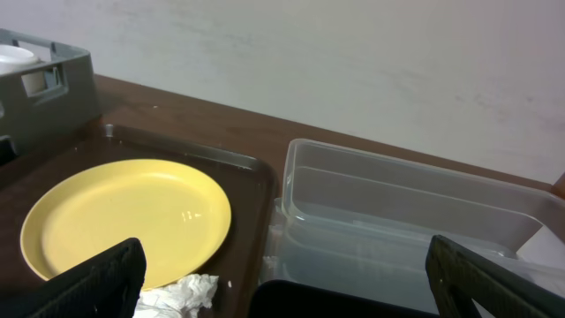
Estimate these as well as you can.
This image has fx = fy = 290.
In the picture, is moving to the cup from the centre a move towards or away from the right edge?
away from

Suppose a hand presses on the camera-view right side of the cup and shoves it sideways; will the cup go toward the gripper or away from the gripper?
away from the gripper

